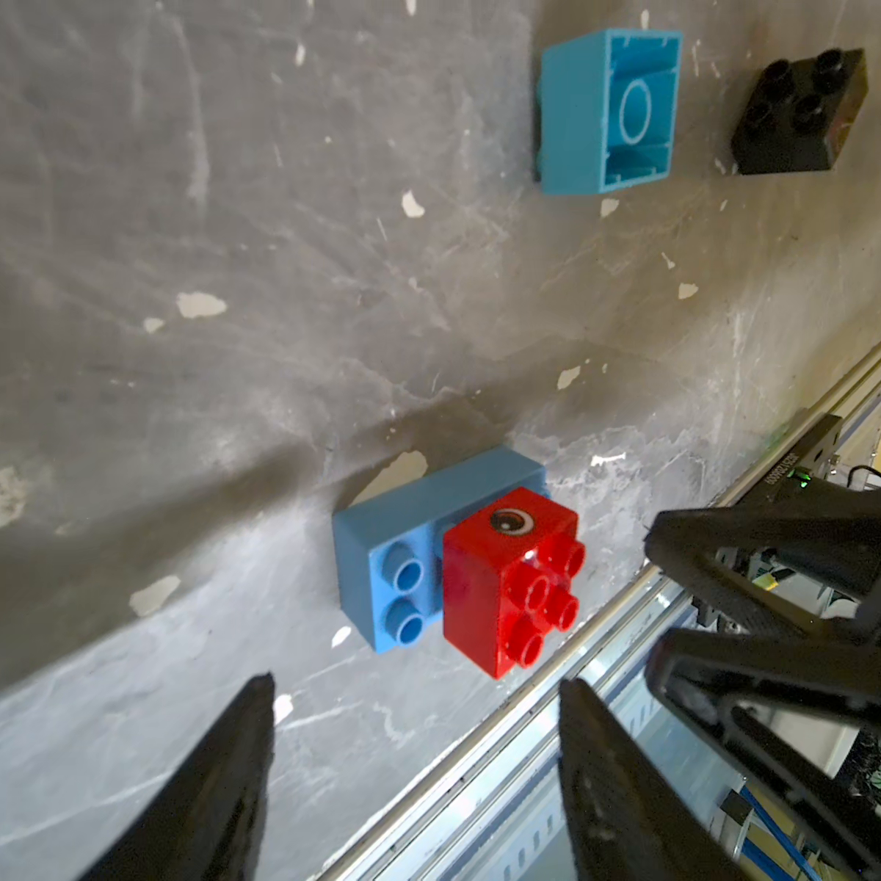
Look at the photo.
axial distance tip to the black brick at [799, 111]: 14.9 centimetres
the black brick at [799, 111] left/right of gripper: right
forward distance from the fingertips along the gripper's axis to the long blue brick at [388, 548]: 3.2 centimetres
camera-to-red lego brick at [513, 578] distance: 11.4 centimetres
vertical error from the tool axis to the long blue brick at [388, 548], wrist view: up 0.9 centimetres
TCP lateral offset to the red lego brick at [513, 578]: right 2.4 centimetres
